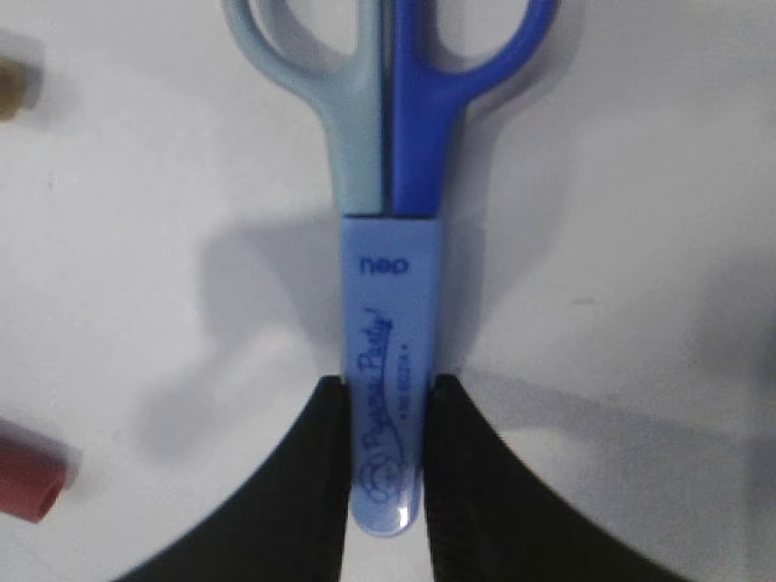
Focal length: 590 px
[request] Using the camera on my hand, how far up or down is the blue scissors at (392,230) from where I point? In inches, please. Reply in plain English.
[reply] Moving 1.5 inches up aligns it.
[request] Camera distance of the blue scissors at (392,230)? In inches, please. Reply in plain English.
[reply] Depth: 3.9 inches.
